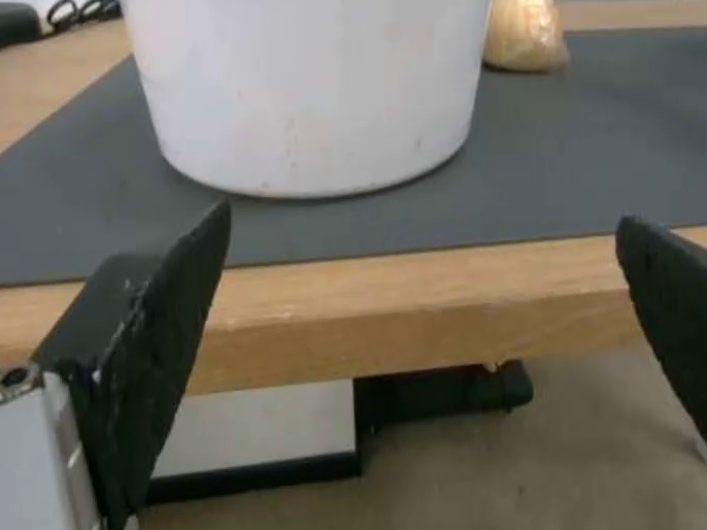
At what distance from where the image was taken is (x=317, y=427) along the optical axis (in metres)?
1.117

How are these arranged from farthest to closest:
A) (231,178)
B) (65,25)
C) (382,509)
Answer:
(382,509)
(65,25)
(231,178)

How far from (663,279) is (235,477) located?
45.25 inches

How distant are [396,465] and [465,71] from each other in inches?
40.17

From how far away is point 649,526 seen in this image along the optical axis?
1.035 meters

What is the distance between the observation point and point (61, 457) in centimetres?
7.1

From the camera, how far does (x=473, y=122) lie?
0.335 m

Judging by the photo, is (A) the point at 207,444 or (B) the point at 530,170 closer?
(B) the point at 530,170

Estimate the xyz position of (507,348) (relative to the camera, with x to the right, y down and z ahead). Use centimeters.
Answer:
(6.5, 2.6, 20.9)

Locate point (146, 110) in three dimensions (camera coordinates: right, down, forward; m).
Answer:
(-0.151, -0.085, 0.371)

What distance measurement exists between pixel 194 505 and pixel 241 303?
1.068 m

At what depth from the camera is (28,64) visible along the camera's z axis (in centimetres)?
52.3

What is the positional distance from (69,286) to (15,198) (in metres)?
0.088

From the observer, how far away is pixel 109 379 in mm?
82

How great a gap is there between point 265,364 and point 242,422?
94.1cm

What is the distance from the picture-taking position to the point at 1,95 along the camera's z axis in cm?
43.1

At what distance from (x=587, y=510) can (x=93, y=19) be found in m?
1.156

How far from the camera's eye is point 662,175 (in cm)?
26.5

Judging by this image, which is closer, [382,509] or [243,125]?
[243,125]

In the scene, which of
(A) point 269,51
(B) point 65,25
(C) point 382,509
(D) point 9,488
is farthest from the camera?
(C) point 382,509

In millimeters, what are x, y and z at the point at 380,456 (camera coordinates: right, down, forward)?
(68, 341, 1208)

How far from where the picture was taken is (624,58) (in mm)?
461
